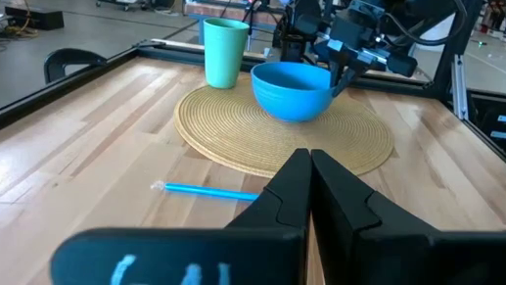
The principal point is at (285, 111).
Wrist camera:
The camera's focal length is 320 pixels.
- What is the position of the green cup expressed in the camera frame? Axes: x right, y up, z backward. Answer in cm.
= (-10.9, 14.7, -57.8)
